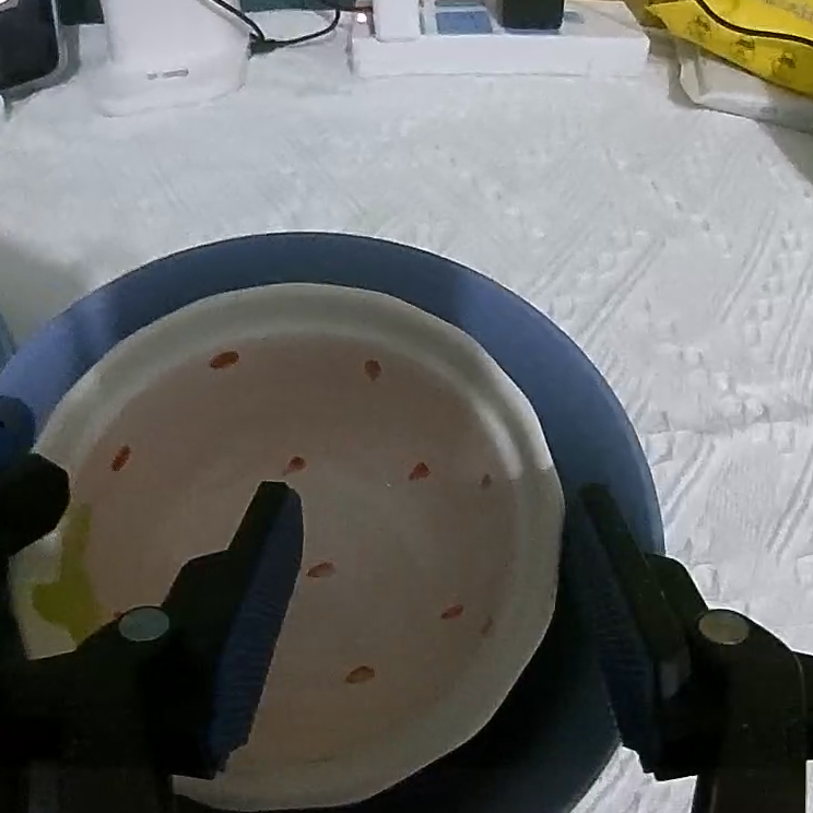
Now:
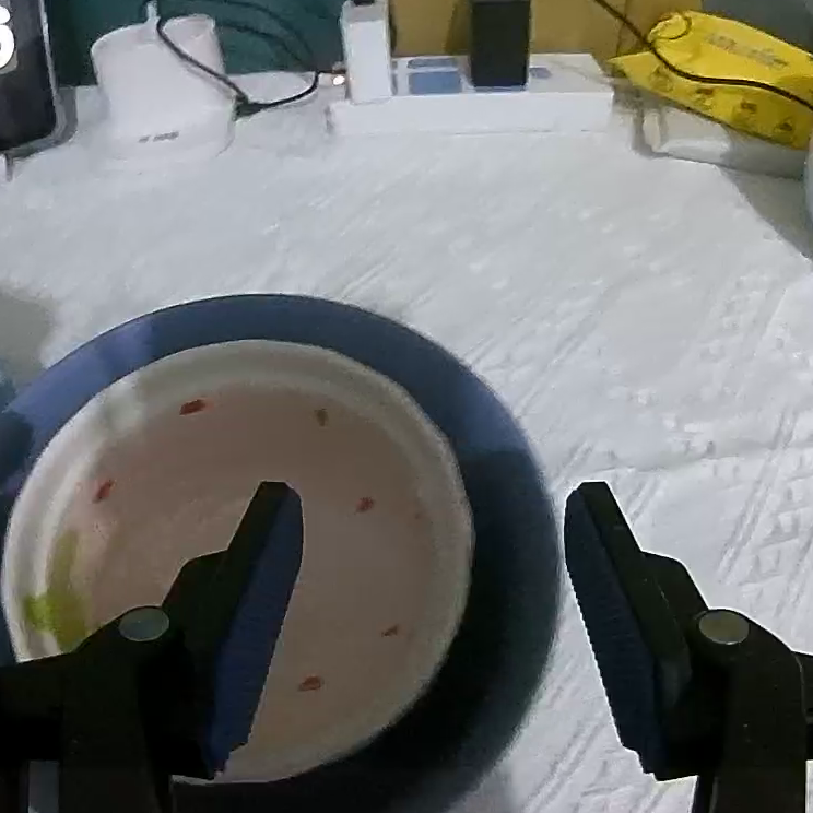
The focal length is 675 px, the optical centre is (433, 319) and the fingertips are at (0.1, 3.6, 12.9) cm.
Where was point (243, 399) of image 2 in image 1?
[281, 350]
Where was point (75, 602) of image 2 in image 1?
[87, 589]
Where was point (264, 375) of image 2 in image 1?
[306, 322]
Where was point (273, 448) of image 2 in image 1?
[314, 407]
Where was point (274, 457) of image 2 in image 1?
[314, 417]
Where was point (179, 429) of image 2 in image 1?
[208, 387]
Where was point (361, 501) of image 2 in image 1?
[414, 466]
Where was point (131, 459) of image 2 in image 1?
[152, 422]
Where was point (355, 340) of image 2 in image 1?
[408, 282]
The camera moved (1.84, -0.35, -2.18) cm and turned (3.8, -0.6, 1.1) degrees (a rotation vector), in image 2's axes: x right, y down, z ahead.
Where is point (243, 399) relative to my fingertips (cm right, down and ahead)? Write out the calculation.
Same point in image 1: (281, 350)
Lens distortion: too large to triangulate
Depth ≈ 19.1 cm
Right of the camera ≈ -5.6 cm
Down from the camera ≈ 2.3 cm
From the fingertips = (right, down, depth) - fingertips = (-5.6, 2.3, 19.1) - (0.1, 3.6, 12.9) = (-5.7, -1.3, 6.2) cm
Would the fingertips close on that exact spot? no
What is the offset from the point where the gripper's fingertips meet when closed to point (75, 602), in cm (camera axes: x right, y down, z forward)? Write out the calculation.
Same point in image 1: (87, 589)
Lens distortion: too large to triangulate
Depth ≈ 15.4 cm
Right of the camera ≈ -9.8 cm
Down from the camera ≈ 7.8 cm
From the fingertips = (right, down, depth) - fingertips = (-9.8, 7.8, 15.4) - (0.1, 3.6, 12.9) = (-9.9, 4.2, 2.5) cm
Would the fingertips close on that exact spot? no
